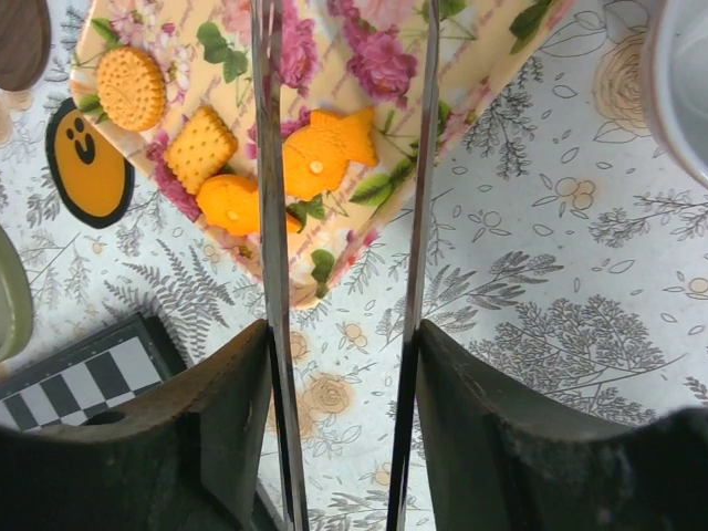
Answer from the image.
Q1. Depth estimate for the surface at (541,133), please. Reply in plain English.
A1. 219 mm, roughly.

Q2. How do the surface at (186,246) and the surface at (219,148) compare, which is closer to the camera? Reply in plain English.
A2. The surface at (219,148) is closer to the camera.

Q3. In three-dimensional space, how far apart are the surface at (40,27) and the surface at (541,133)? Reply in plain English.
A3. About 316 mm.

Q4. depth from camera for the surface at (230,488)
Reply in plain English.
A4. I'd estimate 96 mm.

Q5. Say how far the surface at (186,246) is from the surface at (230,488). Reply in plain English.
A5. About 247 mm.

Q6. What's the distance to the surface at (40,27) from the camera position? Reply in plain English.
A6. Roughly 305 mm from the viewpoint.

